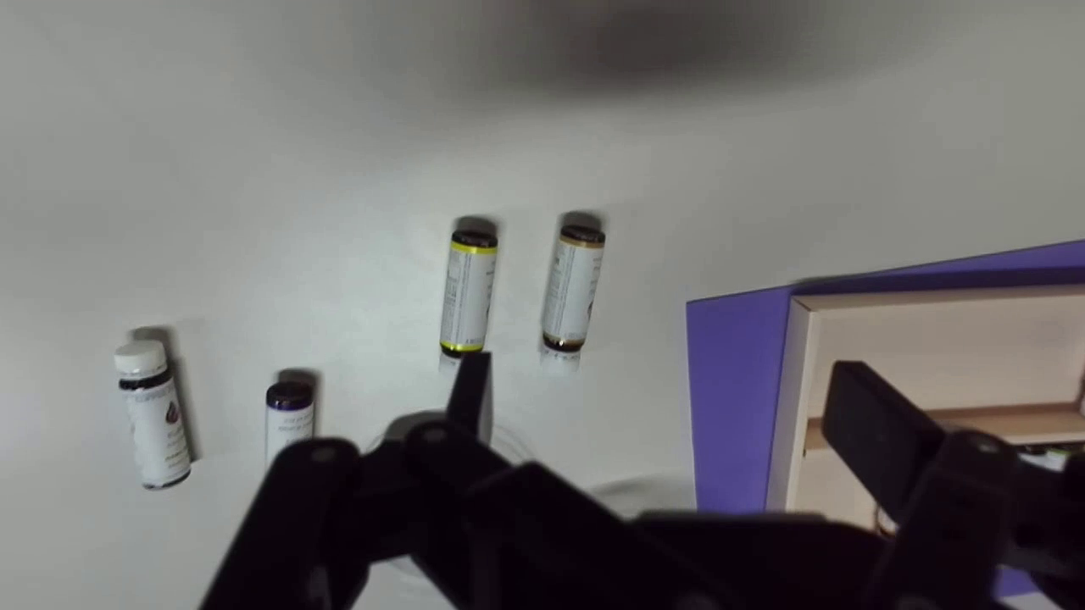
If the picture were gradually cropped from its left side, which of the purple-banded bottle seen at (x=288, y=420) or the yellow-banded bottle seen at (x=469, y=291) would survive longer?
the yellow-banded bottle
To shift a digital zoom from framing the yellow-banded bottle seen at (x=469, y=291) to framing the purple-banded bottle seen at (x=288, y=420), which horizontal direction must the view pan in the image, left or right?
left
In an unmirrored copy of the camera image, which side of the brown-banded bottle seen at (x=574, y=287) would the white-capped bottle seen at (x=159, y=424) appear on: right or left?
left
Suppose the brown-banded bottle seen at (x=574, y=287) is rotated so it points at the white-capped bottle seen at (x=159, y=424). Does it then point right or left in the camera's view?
left
